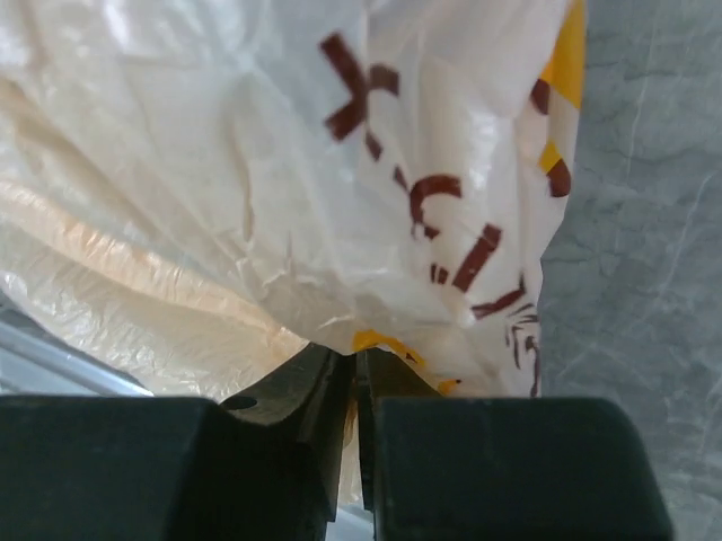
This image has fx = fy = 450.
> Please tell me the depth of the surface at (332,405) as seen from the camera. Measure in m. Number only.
0.075
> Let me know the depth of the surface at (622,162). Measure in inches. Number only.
4.7
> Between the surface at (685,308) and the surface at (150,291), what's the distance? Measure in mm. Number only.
170
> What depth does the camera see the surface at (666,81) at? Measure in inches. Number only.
4.3
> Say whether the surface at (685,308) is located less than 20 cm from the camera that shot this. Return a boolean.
true
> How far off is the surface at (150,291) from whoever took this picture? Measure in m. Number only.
0.155
